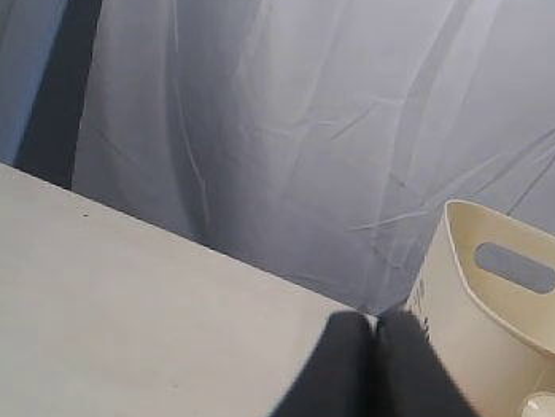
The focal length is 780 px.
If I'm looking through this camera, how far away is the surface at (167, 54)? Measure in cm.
The surface at (167, 54) is at a depth of 93 centimeters.
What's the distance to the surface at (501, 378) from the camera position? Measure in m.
The estimated depth of the surface at (501, 378) from the camera is 0.43 meters.
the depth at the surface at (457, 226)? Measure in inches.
Along the camera's viewing axis, the surface at (457, 226) is 25 inches out.
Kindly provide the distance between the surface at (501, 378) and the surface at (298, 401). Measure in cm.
Taking depth into account, the surface at (501, 378) and the surface at (298, 401) are 37 centimeters apart.
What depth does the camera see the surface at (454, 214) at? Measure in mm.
Along the camera's viewing axis, the surface at (454, 214) is 620 millimeters out.
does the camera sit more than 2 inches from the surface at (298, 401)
Yes.
